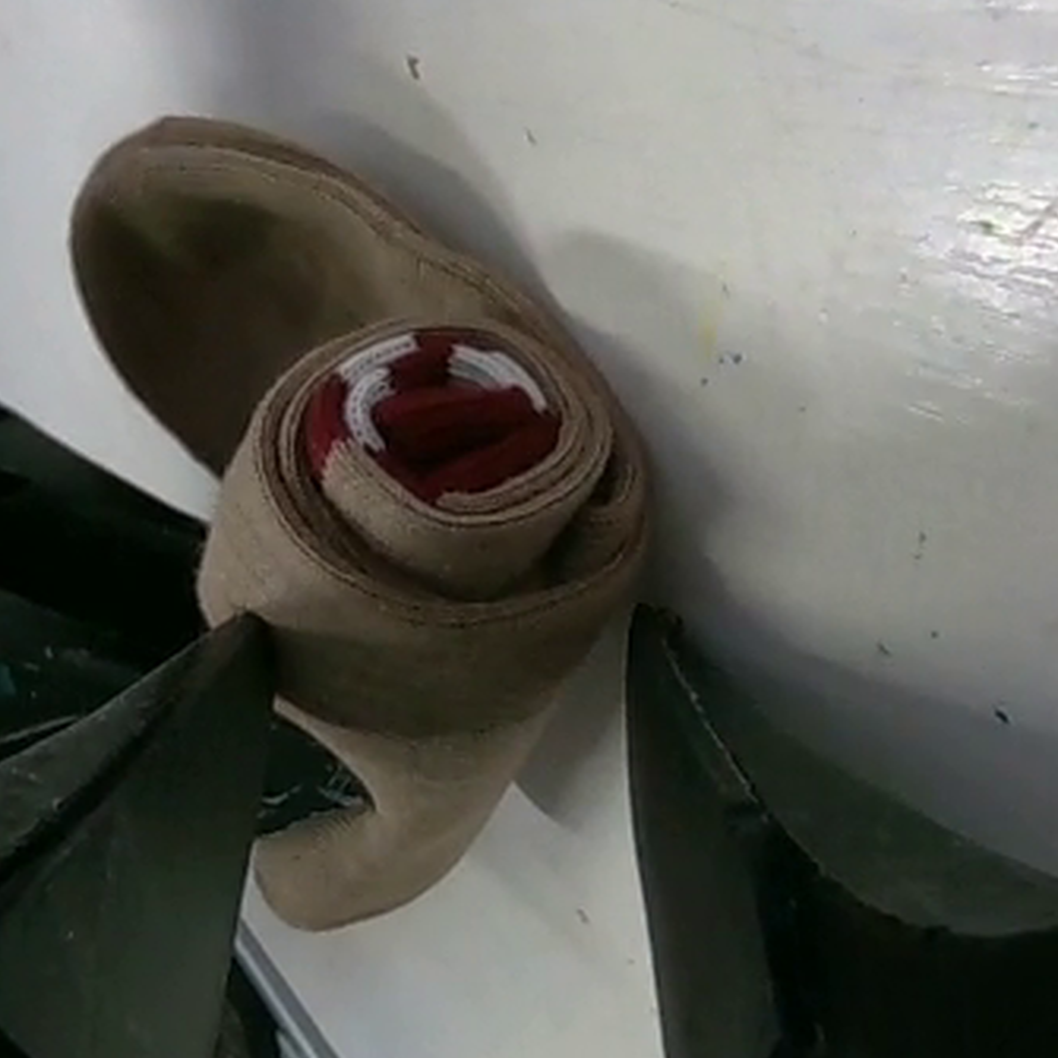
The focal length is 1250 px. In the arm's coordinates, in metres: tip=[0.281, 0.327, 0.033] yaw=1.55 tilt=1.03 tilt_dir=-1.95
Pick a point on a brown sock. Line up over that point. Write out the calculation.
Brown sock: pixel (251, 279)
Spot straight below the gripper: (590, 591)
Offset right in the picture ~ -0.057 m
Offset up in the picture ~ 0.027 m
Picture right, in the arm's axes = (cos(yaw), sin(yaw)) = (cos(1.55), sin(1.55)) = (0.021, 1.000)
Picture up, in the arm's axes = (-sin(yaw), cos(yaw)) = (-1.000, 0.021)
Move = offset right * picture right + offset up * picture up = -0.057 * (0.021, 1.000) + 0.027 * (-1.000, 0.021) = (-0.028, -0.056) m
New position = tip + move = (0.281, 0.327) + (-0.028, -0.056) = (0.253, 0.271) m
Length of the move = sqrt((-0.028)**2 + (-0.056)**2) = 0.063 m
Lined up before the move (within 0.02 m)? 0.063 >= 0.02, so no
